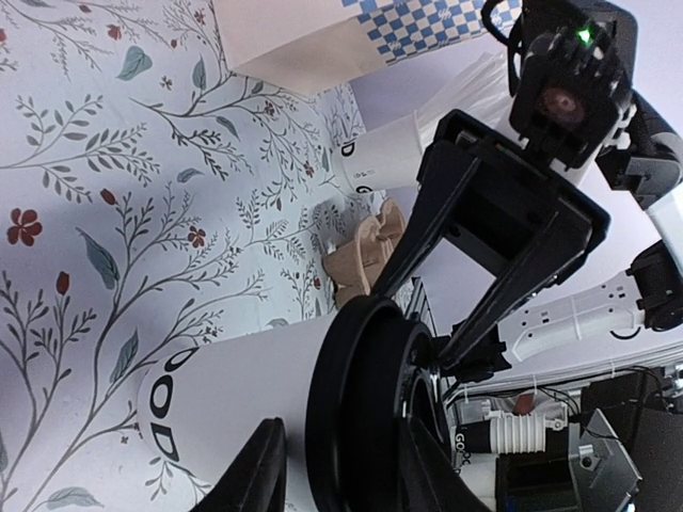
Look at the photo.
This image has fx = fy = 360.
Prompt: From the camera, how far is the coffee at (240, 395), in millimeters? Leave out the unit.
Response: 106

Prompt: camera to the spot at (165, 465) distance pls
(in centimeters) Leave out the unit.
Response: 14.5

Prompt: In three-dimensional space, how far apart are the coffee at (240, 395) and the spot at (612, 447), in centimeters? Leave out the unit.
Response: 90.8

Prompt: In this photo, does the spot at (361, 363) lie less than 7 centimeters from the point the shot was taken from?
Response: no

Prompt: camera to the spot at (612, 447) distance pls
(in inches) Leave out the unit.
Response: 23.0

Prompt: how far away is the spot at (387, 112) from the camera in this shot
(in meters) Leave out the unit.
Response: 0.604

